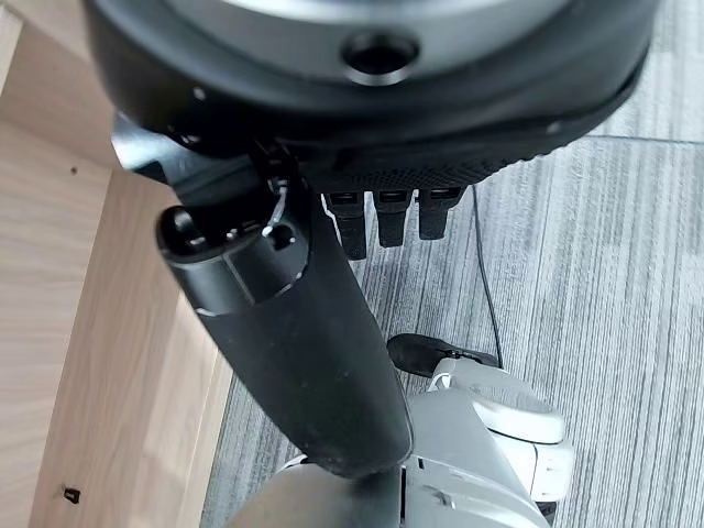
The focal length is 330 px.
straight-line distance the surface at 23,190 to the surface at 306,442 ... 675 mm
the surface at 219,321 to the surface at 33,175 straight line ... 677 mm
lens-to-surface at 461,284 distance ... 568 mm
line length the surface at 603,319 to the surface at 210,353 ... 636 mm
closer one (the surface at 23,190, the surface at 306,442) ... The surface at 306,442
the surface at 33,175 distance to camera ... 517 mm
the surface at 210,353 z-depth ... 561 mm
